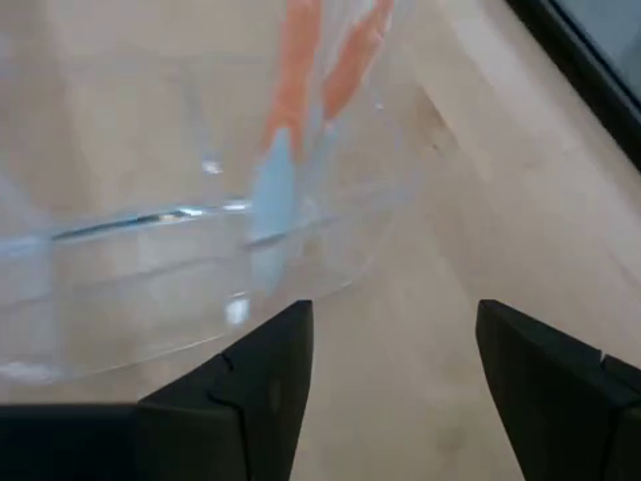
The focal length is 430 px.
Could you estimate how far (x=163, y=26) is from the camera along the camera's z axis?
23.9 centimetres

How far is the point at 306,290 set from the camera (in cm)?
18.9

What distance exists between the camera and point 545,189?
23.8 cm

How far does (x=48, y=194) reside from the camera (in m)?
0.19

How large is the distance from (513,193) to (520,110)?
0.07m

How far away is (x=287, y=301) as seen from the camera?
185 mm

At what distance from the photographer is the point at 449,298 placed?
0.20 metres

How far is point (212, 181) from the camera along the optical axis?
0.20 m

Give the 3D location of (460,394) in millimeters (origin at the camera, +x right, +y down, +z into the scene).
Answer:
(60, 66, 180)

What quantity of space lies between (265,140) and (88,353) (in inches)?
4.75

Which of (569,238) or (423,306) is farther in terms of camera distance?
(569,238)

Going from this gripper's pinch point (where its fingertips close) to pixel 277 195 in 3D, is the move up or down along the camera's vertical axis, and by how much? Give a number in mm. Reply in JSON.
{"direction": "up", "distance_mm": 40}

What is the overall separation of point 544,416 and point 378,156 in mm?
171

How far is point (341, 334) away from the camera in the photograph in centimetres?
18.3

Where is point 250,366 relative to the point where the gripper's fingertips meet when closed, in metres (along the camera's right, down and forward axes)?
(-0.030, 0.002, -0.038)

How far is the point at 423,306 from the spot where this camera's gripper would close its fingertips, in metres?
0.09

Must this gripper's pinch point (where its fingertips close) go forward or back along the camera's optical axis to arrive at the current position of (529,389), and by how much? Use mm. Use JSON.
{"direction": "back", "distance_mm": 31}

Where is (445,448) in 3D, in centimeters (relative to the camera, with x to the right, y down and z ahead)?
(5.1, 8.4, 17.0)

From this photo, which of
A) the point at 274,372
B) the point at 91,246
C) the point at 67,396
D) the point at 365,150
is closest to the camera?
the point at 274,372

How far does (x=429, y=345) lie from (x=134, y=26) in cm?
22.3

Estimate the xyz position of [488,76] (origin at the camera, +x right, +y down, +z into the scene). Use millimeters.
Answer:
(108, -106, 269)

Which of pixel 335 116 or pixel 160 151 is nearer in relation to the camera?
pixel 160 151

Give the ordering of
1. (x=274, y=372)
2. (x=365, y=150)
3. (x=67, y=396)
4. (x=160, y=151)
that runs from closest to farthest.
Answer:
(x=274, y=372)
(x=67, y=396)
(x=160, y=151)
(x=365, y=150)

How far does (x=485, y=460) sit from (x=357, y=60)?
8.61 inches

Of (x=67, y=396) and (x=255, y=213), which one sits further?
(x=255, y=213)

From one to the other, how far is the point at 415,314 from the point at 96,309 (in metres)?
0.13

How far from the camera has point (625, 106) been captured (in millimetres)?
263
